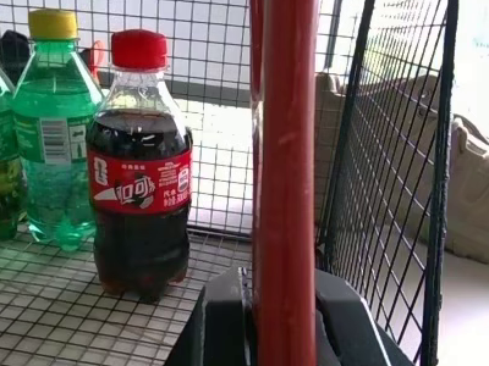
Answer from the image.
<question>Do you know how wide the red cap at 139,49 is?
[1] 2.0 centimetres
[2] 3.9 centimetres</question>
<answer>1</answer>
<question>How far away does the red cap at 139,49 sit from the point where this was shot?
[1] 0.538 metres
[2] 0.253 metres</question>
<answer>2</answer>
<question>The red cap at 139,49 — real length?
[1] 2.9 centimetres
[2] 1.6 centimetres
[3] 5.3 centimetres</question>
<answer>1</answer>
